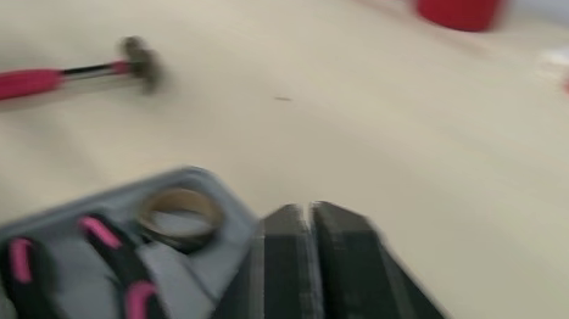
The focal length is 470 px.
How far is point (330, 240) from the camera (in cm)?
7.6
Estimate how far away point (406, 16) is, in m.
0.549
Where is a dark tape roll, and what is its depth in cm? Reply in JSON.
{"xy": [171, 200], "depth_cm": 23.6}
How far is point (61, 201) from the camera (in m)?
0.258
